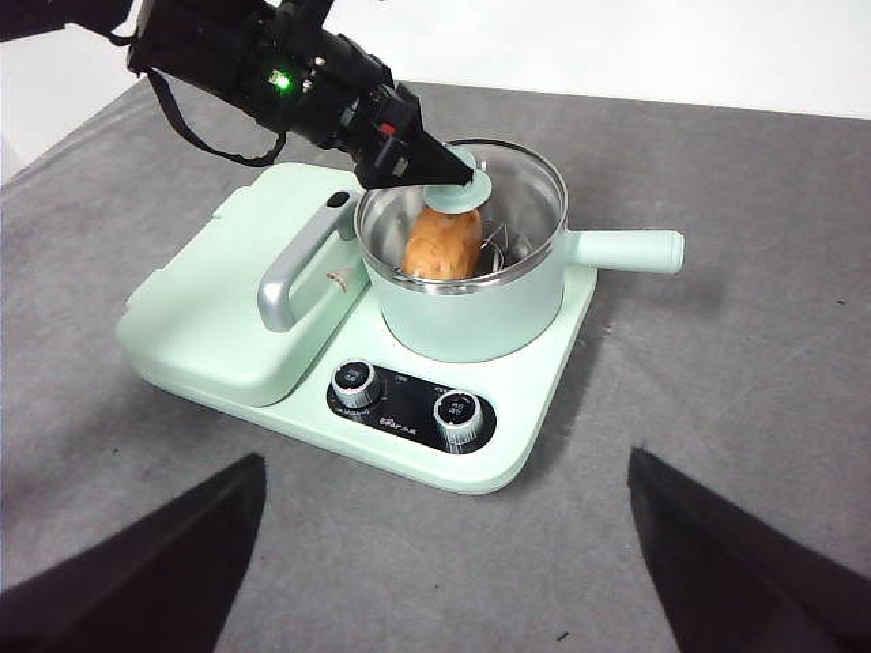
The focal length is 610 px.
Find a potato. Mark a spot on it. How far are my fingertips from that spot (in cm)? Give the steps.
Where the fingertips would meet: at (451, 471), depth ≈ 12.3 cm
Potato: at (444, 241), depth ≈ 44.1 cm
Forward = object depth - fingertip depth = 44.1 - 12.3 = 31.8 cm
Right of the fingertips ≈ -0.3 cm
Down from the fingertips ≈ -8.9 cm
Straight-line distance = sqrt(forward^2 + right^2 + down^2) = sqrt(31.8^2 + (-0.3)^2 + (-8.9)^2) = 33.0 cm
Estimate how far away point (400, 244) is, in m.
0.481
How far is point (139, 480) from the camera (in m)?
0.510
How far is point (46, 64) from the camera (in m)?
1.203
